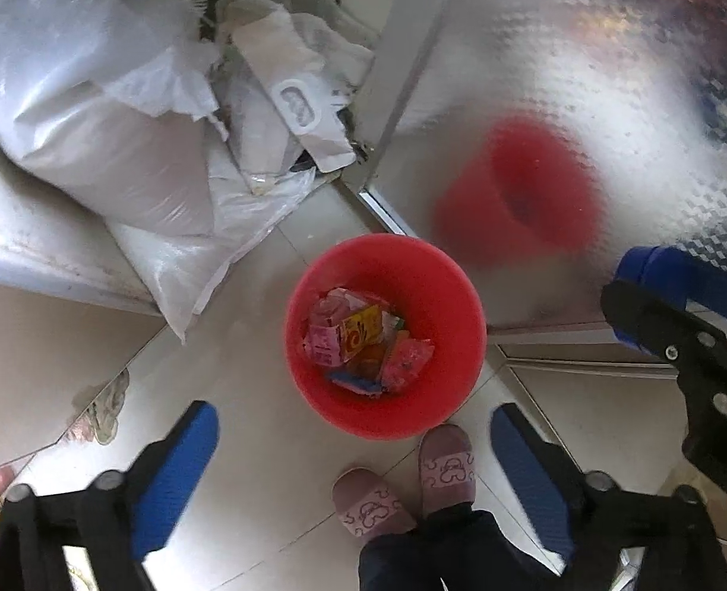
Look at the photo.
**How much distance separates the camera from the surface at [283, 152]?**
It's 16.3 in away.

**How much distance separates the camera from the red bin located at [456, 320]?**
It's 16.9 in away.

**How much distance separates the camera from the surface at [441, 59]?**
It's 9.8 in away.

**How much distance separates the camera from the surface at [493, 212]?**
It's 13.9 in away.

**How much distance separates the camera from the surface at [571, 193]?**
It's 9.8 in away.

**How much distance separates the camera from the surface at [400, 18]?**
It's 8.8 in away.

